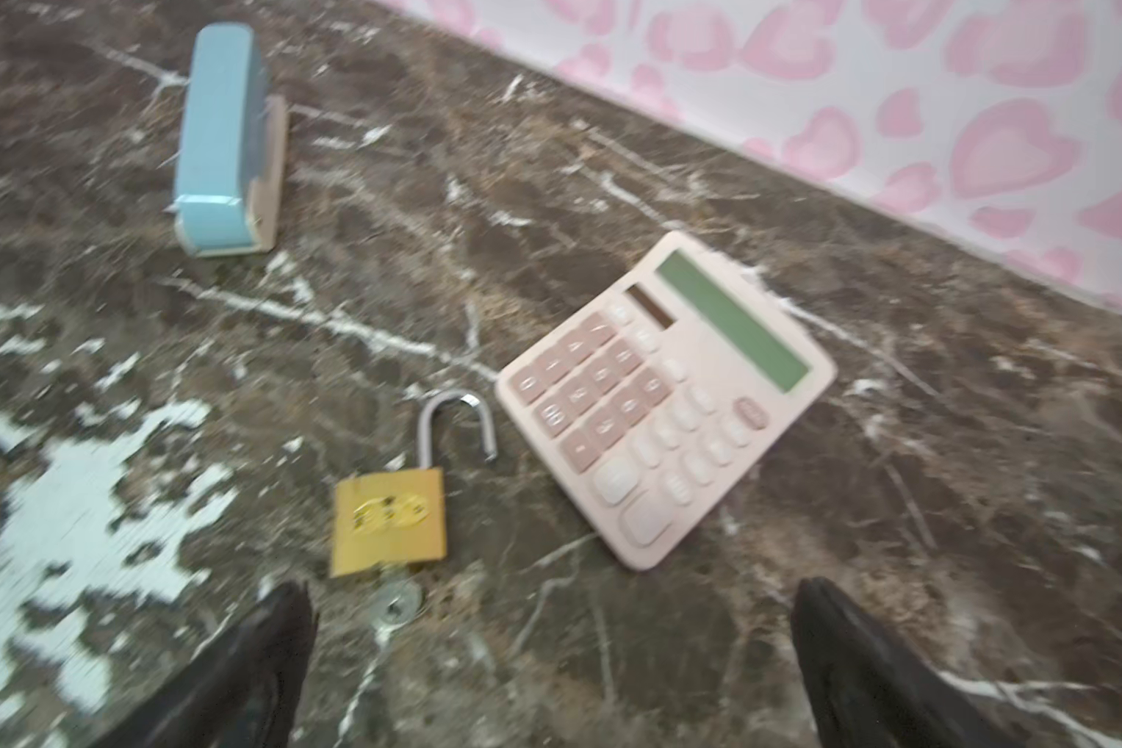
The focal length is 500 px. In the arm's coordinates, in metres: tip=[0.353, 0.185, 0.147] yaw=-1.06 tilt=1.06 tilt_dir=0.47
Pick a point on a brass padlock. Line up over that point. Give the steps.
Brass padlock: pixel (390, 522)
Going straight down, the gripper lands at: (521, 651)
Gap right in the image ≈ -0.060 m
Gap up in the image ≈ 0.045 m
Image right, in the arm's axes = (cos(yaw), sin(yaw)) = (cos(-1.06), sin(-1.06)) = (0.489, -0.872)
Image up, in the arm's axes = (-sin(yaw), cos(yaw)) = (0.872, 0.489)
Move = gap right * image right + gap up * image up = -0.060 * (0.489, -0.872) + 0.045 * (0.872, 0.489) = (0.010, 0.074) m
New position = tip + move = (0.353, 0.185) + (0.010, 0.074) = (0.363, 0.259) m
Distance to move = sqrt(0.010^2 + 0.074^2) = 0.075 m
Lined up already (within 0.02 m)? 0.075 >= 0.02, so no
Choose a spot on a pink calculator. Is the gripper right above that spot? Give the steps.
Pink calculator: pixel (666, 395)
Going straight down, the gripper lands at: (521, 651)
Gap right in the image ≈ 0.072 m
Gap up in the image ≈ 0.106 m
Image right, in the arm's axes = (cos(yaw), sin(yaw)) = (cos(-1.06), sin(-1.06)) = (0.489, -0.872)
Image up, in the arm's axes = (-sin(yaw), cos(yaw)) = (0.872, 0.489)
Move = gap right * image right + gap up * image up = 0.072 * (0.489, -0.872) + 0.106 * (0.872, 0.489) = (0.128, -0.011) m
New position = tip + move = (0.353, 0.185) + (0.128, -0.011) = (0.481, 0.174) m
Distance to move = sqrt(0.128^2 + (-0.011)^2) = 0.128 m
Lined up (within 0.02 m)? 0.128 >= 0.02, so no
